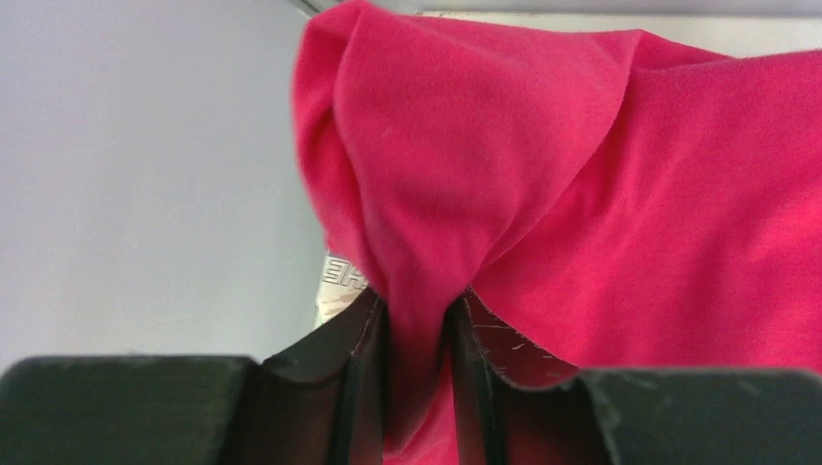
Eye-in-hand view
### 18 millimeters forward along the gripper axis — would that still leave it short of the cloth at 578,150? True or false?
true

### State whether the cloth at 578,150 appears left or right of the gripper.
right

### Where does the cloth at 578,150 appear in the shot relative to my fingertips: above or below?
above

